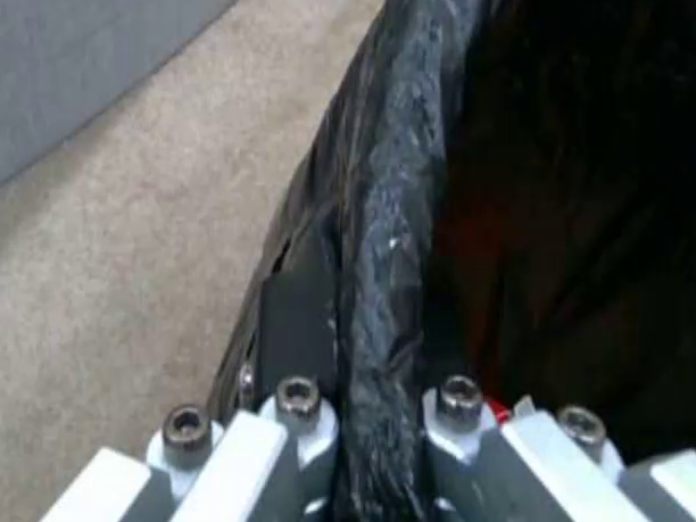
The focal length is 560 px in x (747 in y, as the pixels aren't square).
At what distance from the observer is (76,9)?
0.422m

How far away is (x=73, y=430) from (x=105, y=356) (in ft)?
0.155

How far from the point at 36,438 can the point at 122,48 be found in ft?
0.862

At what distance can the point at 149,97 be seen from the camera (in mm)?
521

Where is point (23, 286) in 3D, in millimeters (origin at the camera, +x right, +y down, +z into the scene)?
(-258, 15, 416)

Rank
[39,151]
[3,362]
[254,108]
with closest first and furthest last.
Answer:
[3,362] → [39,151] → [254,108]

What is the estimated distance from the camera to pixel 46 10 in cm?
39.9

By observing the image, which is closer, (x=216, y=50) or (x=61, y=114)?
(x=61, y=114)

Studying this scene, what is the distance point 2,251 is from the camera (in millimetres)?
424

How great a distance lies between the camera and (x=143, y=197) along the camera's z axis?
0.473 metres

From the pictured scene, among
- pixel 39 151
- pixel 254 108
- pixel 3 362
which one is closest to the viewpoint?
pixel 3 362

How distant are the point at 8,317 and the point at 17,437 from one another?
7.5 centimetres

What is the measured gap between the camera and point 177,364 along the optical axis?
1.363 feet

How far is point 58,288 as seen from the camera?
0.422 meters

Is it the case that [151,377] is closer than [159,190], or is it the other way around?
[151,377]

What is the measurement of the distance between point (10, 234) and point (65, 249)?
46mm

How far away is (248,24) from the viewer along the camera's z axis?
0.587 m

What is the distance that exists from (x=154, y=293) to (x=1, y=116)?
0.518 ft

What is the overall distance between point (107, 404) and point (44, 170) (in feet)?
0.592

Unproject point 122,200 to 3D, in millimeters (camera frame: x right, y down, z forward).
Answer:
(-197, -40, 466)

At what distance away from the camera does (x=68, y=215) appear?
45.0 centimetres

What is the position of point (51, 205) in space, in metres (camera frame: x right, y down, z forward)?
(-0.253, -0.036, 0.451)

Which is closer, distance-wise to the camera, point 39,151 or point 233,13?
point 39,151
